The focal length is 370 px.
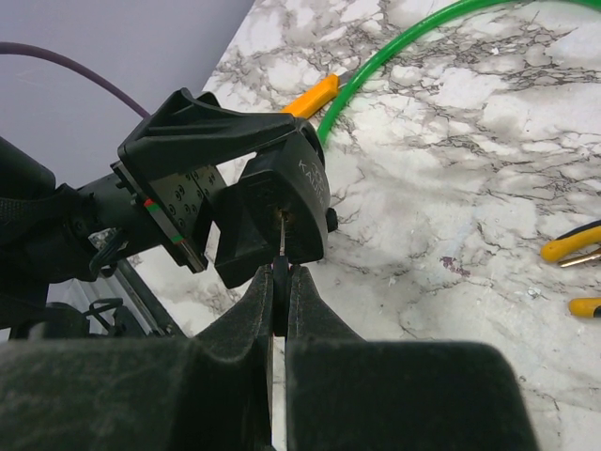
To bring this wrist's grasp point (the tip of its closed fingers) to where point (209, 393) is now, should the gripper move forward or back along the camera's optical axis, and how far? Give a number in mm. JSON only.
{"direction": "back", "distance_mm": 110}

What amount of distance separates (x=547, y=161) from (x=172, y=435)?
0.310 meters

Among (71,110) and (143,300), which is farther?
(71,110)

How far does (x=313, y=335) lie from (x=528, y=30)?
0.357 meters

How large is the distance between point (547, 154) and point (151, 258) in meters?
0.492

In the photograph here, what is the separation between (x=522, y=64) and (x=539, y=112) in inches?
2.05

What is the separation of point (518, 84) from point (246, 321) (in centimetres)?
31.7

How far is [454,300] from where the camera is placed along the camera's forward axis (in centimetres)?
27.1

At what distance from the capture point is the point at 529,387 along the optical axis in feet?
0.742

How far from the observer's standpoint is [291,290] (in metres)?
0.115

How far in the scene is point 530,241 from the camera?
255 mm

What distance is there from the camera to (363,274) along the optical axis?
323 mm

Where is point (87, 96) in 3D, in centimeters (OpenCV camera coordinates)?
(-33.9, -20.7, 57.2)

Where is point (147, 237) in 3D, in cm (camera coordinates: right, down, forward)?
(-9.8, 0.6, 23.2)

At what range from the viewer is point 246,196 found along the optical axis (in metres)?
0.166

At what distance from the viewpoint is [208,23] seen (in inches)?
25.63

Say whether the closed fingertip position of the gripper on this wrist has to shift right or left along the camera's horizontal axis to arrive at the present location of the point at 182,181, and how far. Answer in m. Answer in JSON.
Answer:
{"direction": "left", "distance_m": 0.067}

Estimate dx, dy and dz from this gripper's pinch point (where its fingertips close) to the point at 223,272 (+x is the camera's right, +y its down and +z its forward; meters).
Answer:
(-0.042, 0.007, 0.072)

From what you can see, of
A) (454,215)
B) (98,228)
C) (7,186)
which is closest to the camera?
(7,186)

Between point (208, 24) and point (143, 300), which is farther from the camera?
point (208, 24)

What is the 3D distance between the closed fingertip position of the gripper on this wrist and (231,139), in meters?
0.074

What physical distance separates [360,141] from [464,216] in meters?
0.140

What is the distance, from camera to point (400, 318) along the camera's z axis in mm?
290

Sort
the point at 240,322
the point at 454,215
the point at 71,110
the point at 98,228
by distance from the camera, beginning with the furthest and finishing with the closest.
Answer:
the point at 71,110, the point at 454,215, the point at 98,228, the point at 240,322

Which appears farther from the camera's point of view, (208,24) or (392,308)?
(208,24)

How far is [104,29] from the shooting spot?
1.822 ft

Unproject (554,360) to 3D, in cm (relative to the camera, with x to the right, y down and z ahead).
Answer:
(15.5, 8.1, 22.4)
